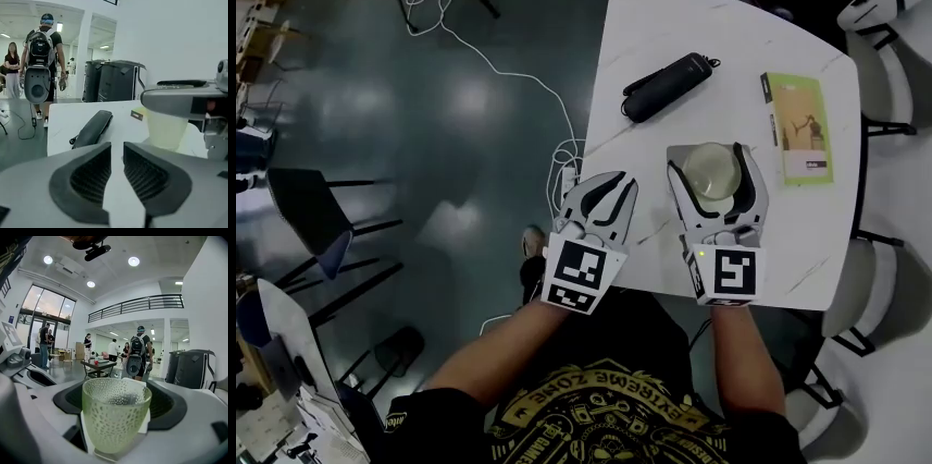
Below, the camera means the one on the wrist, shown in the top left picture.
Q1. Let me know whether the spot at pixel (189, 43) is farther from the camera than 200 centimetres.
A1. no

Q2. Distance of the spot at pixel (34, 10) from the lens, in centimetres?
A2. about 177.2 centimetres

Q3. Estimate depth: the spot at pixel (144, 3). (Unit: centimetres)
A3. about 146.0 centimetres

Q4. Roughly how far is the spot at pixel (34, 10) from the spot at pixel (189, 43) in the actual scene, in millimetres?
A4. about 3918 millimetres

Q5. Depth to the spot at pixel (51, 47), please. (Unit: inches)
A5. about 41.4 inches

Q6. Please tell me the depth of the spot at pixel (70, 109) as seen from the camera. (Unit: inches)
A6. about 19.1 inches

